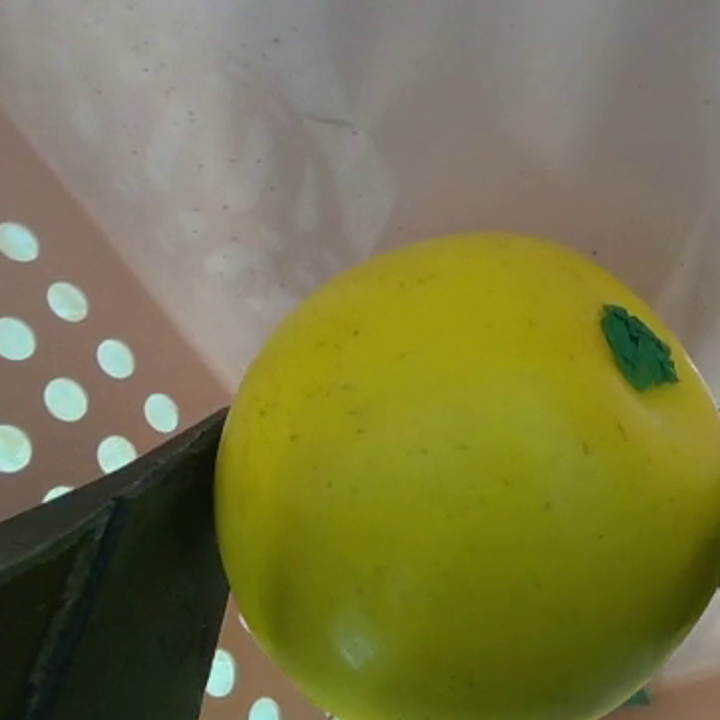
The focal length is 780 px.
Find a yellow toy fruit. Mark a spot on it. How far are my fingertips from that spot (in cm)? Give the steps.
Where the fingertips would meet: at (476, 431), depth ≈ 14.9 cm
Yellow toy fruit: at (476, 494), depth ≈ 9.8 cm
Forward = object depth - fingertip depth = 9.8 - 14.9 = -5.1 cm
Right of the fingertips ≈ 0.0 cm
Down from the fingertips ≈ 0.1 cm
Total distance = √(forward² + right² + down²) = √((-5.1)² + 0.0² + 0.1²) = 5.1 cm
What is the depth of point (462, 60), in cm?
13.9
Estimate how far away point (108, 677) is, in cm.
9.2
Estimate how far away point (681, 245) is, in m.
0.146
